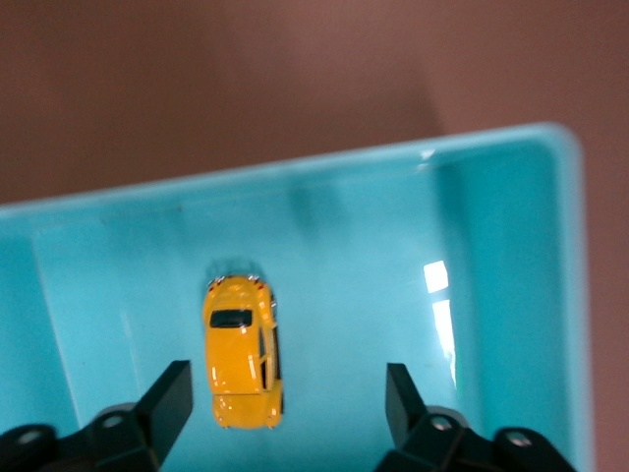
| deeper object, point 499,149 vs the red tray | No red tray visible. |
| the yellow beetle car camera distance | 23.1 centimeters. |
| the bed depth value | Bed not visible. |
